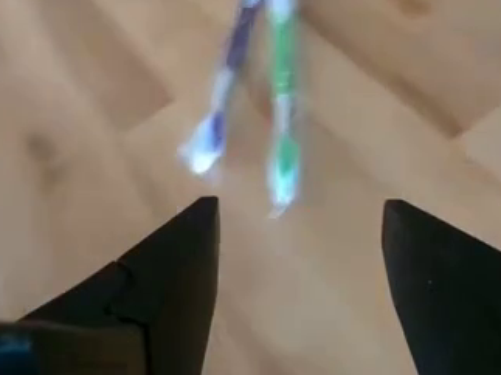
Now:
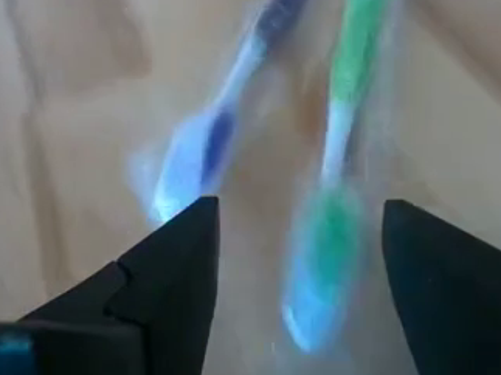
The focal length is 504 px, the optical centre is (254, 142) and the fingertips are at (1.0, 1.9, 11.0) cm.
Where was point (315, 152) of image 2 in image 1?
[272, 125]
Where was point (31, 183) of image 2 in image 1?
[133, 178]
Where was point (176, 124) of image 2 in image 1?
[195, 127]
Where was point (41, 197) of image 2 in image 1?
[141, 183]
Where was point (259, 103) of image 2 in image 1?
[234, 103]
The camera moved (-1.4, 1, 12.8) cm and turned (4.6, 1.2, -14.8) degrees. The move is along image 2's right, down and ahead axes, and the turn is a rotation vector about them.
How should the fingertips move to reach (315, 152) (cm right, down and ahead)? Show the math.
Same point in image 1: (272, 125)
Lens distortion: small
Without the rotation = (272, 125) rotated by (-4.6, -1.2, 14.8) degrees = (260, 169)
Parallax in x = 260 − 315 = -55 px
Pixels from centre = 260 − 254 = 6 px
Depth = (focal length × move right − pixels from centre × move ahead) / parallax = (504 × (-1.4) − 6 × 12.8) / (-55) = (-705.6 − 76.8) / (-55) = -782.4 / (-55) = 14.2 cm
Right of the camera = (x − centre x) × depth / focal length = (315 − 254) × 14.2 / 504 = 1.7 cm
Down from the camera = (y − centre y) × depth / focal length = (152 − 142) × 14.2 / 504 = 0.3 cm
Offset = (right, down, depth) − fingertips = (1.7, 0.3, 14.2) − (1.0, 1.9, 11.0) = (0.7, -1.6, 3.2) cm
Is that point where the fingertips would close? no
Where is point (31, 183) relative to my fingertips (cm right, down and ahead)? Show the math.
Same point in image 1: (133, 178)
Lens distortion: small
Without the rotation = (133, 178) rotated by (-4.6, -1.2, 14.8) degrees = (111, 185)
Parallax in x = 111 − 31 = 80 px
Pixels from centre = 111 − 254 = -143 px
Depth = (focal length × move right − pixels from centre × move ahead) / parallax = (504 × (-1.4) − (-143) × 12.8) / 80 = (-705.6 − (-1830.4)) / 80 = 1124.8 / 80 = 14.1 cm
Right of the camera = (x − centre x) × depth / focal length = (31 − 254) × 14.1 / 504 = -6.2 cm
Down from the camera = (y − centre y) × depth / focal length = (183 − 142) × 14.1 / 504 = 1.1 cm
Offset = (right, down, depth) − fingertips = (-6.2, 1.1, 14.1) − (1.0, 1.9, 11.0) = (-7.2, -0.8, 3.1) cm
Is that point where the fingertips would close? no
